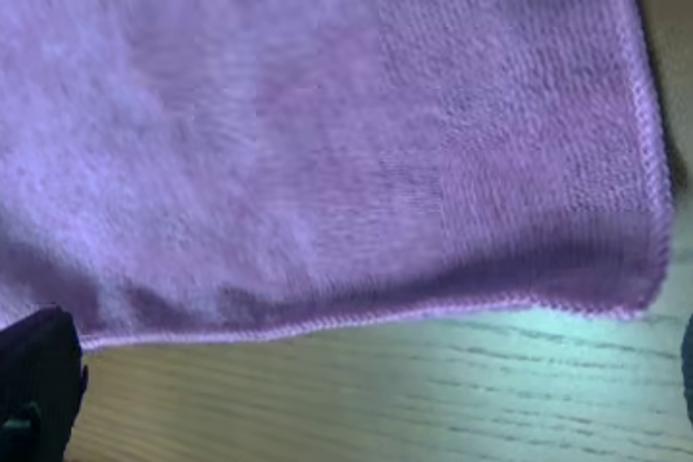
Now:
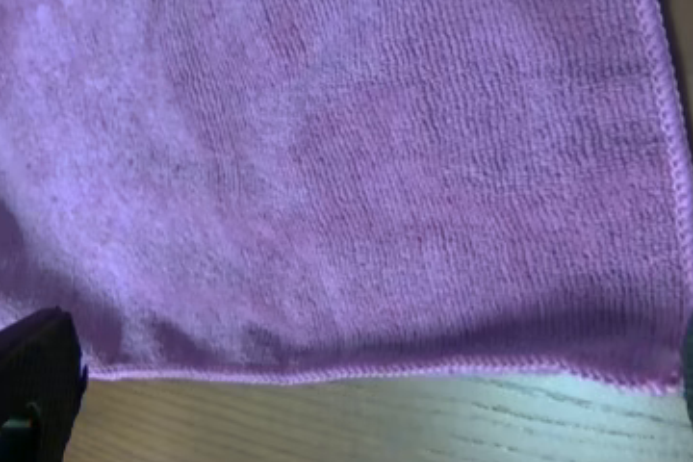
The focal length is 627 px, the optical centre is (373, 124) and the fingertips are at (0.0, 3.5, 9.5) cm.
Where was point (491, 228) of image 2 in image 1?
[458, 168]
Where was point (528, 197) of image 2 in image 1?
[493, 134]
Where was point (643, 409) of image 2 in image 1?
[614, 339]
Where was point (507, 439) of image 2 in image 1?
[484, 380]
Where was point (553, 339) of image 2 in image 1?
[523, 275]
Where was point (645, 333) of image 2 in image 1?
[613, 262]
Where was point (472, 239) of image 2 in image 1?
[440, 181]
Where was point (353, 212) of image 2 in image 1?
[320, 162]
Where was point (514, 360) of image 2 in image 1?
[486, 298]
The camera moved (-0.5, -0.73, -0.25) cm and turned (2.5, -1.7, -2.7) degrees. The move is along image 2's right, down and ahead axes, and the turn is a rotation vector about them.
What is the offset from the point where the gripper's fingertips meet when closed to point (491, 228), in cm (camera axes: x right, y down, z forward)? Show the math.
In image 1: (458, 168)
Lens distortion: small
With the camera's turn undone = (458, 168) rotated by (-2.5, 1.7, 2.7) degrees = (475, 200)
Shift in y = 200 − 228 = -28 px
Pixels from centre = 200 − 124 = 76 px
Depth = (focal length × move down − pixels from centre × move ahead) ÷ shift = (627 × (-0.73) − 76 × (-0.25)) ÷ (-28) = (-457.71 − (-19)) ÷ (-28) = -438.71 ÷ (-28) = 15.7 cm
Right of the camera = (x − centre x) × depth ÷ focal length = (491 − 373) × 15.7 ÷ 627 = 3.0 cm
Down from the camera = (y − centre y) × depth ÷ focal length = (228 − 124) × 15.7 ÷ 627 = 2.6 cm
From the fingertips = (right, down, depth) − fingertips = (3.0, 2.6, 15.7) − (0.0, 3.5, 9.5) = (3.0, -0.9, 6.2) cm
Between the fingers? no
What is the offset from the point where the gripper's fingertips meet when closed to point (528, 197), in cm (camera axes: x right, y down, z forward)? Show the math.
In image 1: (493, 134)
Lens distortion: small
With the camera's turn undone = (493, 134) rotated by (-2.5, 1.7, 2.7) degrees = (511, 168)
Shift in y = 168 − 197 = -29 px
Pixels from centre = 168 − 124 = 44 px
Depth = (focal length × move down − pixels from centre × move ahead) ÷ shift = (627 × (-0.73) − 44 × (-0.25)) ÷ (-29) = (-457.71 − (-11)) ÷ (-29) = -446.71 ÷ (-29) = 15.4 cm
Right of the camera = (x − centre x) × depth ÷ focal length = (528 − 373) × 15.4 ÷ 627 = 3.8 cm
Down from the camera = (y − centre y) × depth ÷ focal length = (197 − 124) × 15.4 ÷ 627 = 1.8 cm
From the fingertips = (right, down, depth) − fingertips = (3.8, 1.8, 15.4) − (0.0, 3.5, 9.5) = (3.8, -1.7, 5.9) cm
Between the fingers? no
